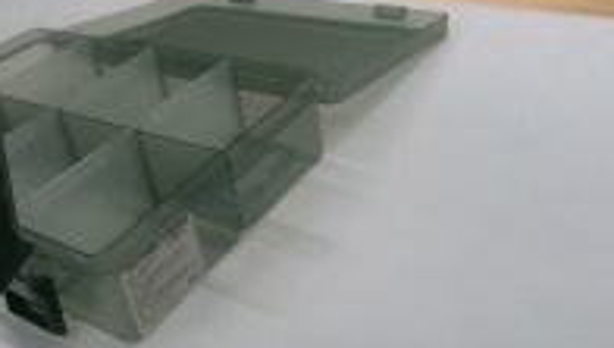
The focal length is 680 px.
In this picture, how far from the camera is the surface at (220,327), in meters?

0.235 m

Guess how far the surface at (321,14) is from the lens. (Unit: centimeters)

44.1 cm

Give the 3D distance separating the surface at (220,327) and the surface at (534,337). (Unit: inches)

4.0 in

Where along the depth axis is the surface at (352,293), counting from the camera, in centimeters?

23.9 cm

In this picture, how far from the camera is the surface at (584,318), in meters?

0.216 m

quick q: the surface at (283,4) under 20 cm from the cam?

No

